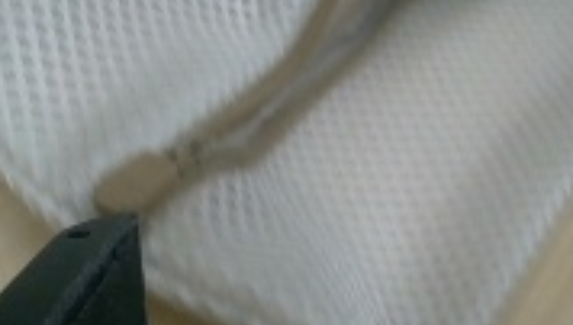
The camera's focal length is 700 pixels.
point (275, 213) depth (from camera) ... 158 millimetres.
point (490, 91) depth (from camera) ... 193 millimetres.
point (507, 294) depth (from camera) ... 158 millimetres.
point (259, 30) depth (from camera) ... 181 millimetres.
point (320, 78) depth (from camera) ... 189 millimetres.
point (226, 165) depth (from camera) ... 159 millimetres.
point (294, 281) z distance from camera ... 145 millimetres.
